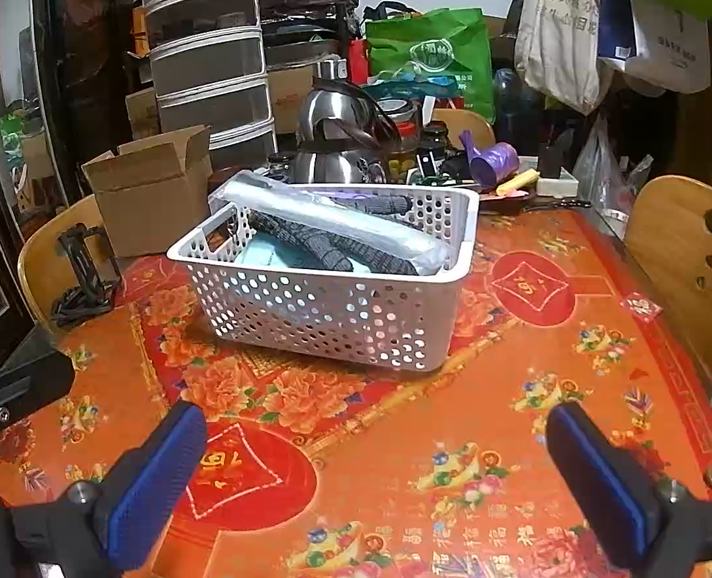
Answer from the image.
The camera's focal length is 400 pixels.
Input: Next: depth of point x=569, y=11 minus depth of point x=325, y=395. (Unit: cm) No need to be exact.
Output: roughly 24 cm
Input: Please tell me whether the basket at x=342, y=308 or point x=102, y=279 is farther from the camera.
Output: point x=102, y=279
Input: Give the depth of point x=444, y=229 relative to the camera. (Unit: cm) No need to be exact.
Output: roughly 48 cm
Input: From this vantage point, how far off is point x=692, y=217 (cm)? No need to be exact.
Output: roughly 56 cm
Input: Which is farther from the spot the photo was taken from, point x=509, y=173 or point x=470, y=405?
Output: point x=509, y=173
